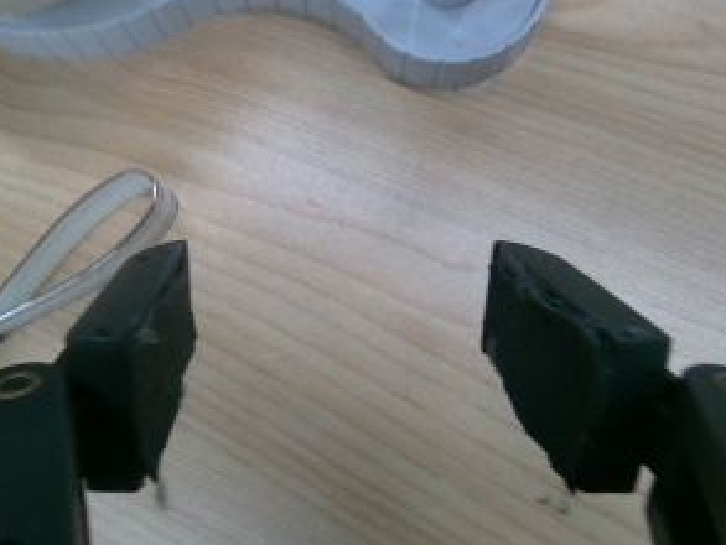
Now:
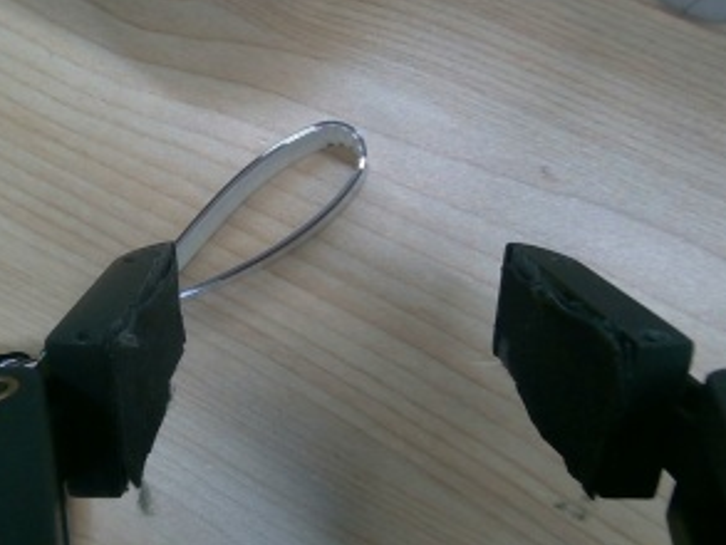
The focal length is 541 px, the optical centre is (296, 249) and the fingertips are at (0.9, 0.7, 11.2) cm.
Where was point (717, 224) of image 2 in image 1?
[438, 237]
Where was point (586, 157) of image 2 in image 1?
[340, 190]
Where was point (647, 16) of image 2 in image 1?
[380, 85]
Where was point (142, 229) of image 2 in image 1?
[6, 261]
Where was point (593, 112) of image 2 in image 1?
[344, 157]
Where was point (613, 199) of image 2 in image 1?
[361, 221]
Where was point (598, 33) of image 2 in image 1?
[346, 98]
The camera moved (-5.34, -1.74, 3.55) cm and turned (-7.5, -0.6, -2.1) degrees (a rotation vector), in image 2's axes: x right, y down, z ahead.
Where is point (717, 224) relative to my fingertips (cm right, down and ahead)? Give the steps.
In image 1: (438, 237)
Lens distortion: small
Corrected for the turn = (438, 237) rotated by (7.5, 0.6, 2.1) degrees = (447, 171)
Shift in x = 447 - 717 = -270 px
Pixels from centre = 447 - 296 = 151 px
Depth = (focal length * move right - pixels from centre * move ahead) / shift = (541 * (-5.34) - 151 * 3.55) / (-270) = (-2888.94 - 536.05) / (-270) = -3424.99 / (-270) = 12.7 cm
Right of the camera = (x - centre x) * depth / focal length = (717 - 296) * 12.7 / 541 = 9.9 cm
Down from the camera = (y - centre y) * depth / focal length = (224 - 249) * 12.7 / 541 = -0.6 cm
From the fingertips = (right, down, depth) - fingertips = (9.9, -0.6, 12.7) - (0.9, 0.7, 11.2) = (9.0, -1.3, 1.5) cm
Is that point where the fingertips would close? no
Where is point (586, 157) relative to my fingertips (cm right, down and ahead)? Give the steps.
In image 1: (340, 190)
Lens distortion: small
Corrected for the turn = (340, 190) rotated by (7.5, 0.6, 2.1) degrees = (350, 119)
Shift in x = 350 - 586 = -236 px
Pixels from centre = 350 - 296 = 54 px
Depth = (focal length * move right - pixels from centre * move ahead) / shift = (541 * (-5.34) - 54 * 3.55) / (-236) = (-2888.94 - 191.7) / (-236) = -3080.64 / (-236) = 13.1 cm
Right of the camera = (x - centre x) * depth / focal length = (586 - 296) * 13.1 / 541 = 7.0 cm
Down from the camera = (y - centre y) * depth / focal length = (157 - 249) * 13.1 / 541 = -2.2 cm
From the fingertips = (right, down, depth) - fingertips = (7.0, -2.2, 13.1) - (0.9, 0.7, 11.2) = (6.1, -2.9, 1.9) cm
Is that point where the fingertips would close? no
